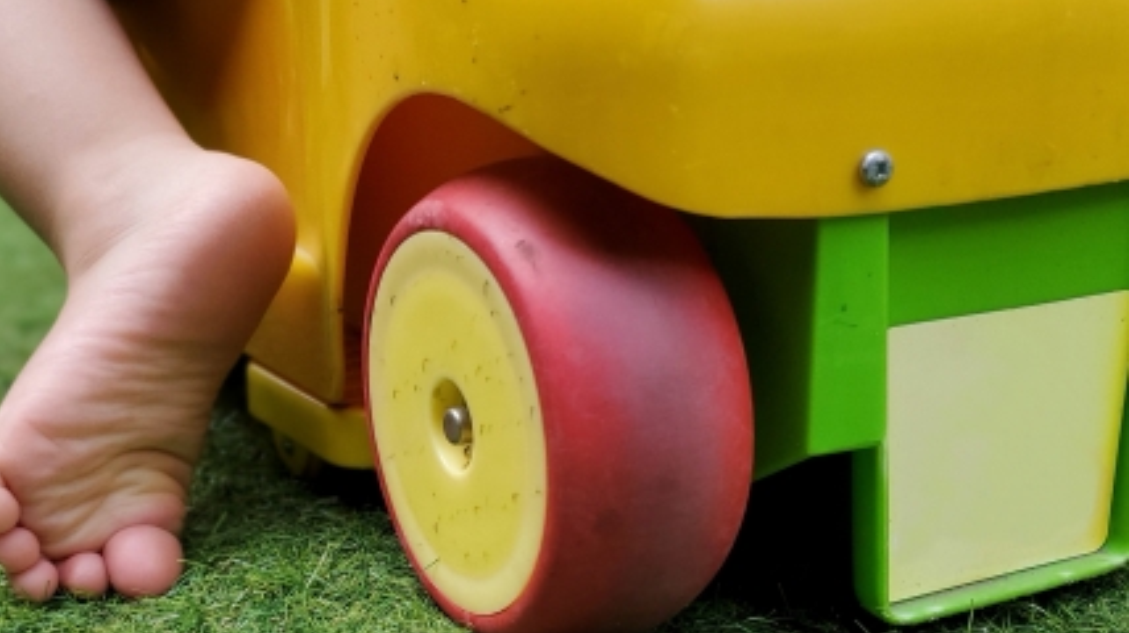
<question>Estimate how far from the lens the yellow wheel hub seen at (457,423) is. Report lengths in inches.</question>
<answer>24.3 in</answer>
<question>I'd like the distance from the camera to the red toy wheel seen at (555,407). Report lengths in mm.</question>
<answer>557 mm</answer>
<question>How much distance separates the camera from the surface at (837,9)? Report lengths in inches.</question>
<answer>21.0 in</answer>
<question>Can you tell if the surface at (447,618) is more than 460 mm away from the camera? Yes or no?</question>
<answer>yes</answer>
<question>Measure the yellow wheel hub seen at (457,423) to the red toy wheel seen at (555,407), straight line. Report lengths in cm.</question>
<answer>6.4 cm</answer>
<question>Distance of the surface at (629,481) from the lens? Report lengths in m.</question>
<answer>0.550 m</answer>
